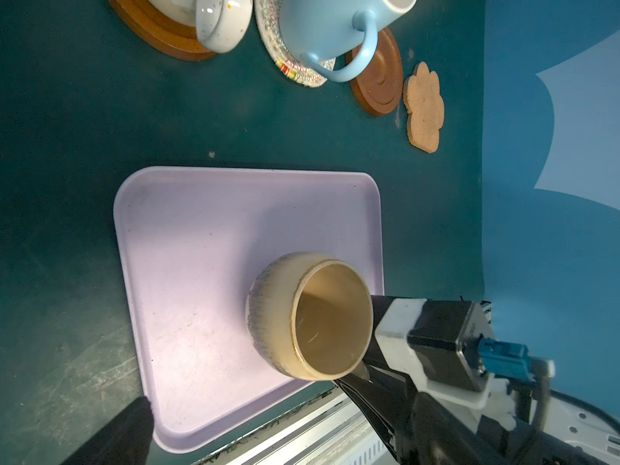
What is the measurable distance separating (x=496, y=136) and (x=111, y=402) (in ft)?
2.540

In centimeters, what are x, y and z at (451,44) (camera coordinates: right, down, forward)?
(24.5, -30.8, 52.6)

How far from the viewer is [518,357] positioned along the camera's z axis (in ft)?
0.375

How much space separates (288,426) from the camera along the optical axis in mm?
278

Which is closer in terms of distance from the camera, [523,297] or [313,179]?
[313,179]

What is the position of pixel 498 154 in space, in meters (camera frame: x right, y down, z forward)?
(0.399, -0.154, 0.630)

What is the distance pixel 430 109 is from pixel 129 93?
43.7cm

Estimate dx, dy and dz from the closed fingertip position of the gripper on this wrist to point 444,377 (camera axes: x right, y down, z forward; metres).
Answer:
(0.076, 0.007, 0.042)

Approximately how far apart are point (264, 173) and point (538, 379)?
23.1 cm

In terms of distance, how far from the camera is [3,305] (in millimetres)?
137

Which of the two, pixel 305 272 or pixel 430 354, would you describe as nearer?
pixel 430 354

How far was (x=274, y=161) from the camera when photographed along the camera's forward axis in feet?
0.889

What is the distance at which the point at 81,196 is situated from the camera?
16.5 cm

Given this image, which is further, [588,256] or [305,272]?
[588,256]

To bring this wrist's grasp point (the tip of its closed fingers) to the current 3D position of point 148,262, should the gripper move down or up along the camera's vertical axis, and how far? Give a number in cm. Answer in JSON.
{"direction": "up", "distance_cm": 3.7}

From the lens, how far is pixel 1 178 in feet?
0.460

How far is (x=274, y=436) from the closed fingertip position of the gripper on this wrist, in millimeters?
233

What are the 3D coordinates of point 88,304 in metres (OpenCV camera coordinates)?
(-0.157, 0.047, 0.164)

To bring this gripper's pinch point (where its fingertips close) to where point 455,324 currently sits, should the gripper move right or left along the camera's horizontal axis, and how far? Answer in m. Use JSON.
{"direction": "right", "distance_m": 0.077}

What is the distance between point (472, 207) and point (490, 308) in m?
0.241

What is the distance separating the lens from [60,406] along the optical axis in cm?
15.1

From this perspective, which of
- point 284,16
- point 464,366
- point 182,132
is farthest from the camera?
point 284,16

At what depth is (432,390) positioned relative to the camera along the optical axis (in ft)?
0.455

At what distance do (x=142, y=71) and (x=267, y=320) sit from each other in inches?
7.83

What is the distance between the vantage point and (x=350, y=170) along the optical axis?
1.145 feet

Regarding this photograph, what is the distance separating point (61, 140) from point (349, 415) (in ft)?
1.344

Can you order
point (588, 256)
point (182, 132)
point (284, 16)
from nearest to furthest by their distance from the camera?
point (182, 132) → point (284, 16) → point (588, 256)
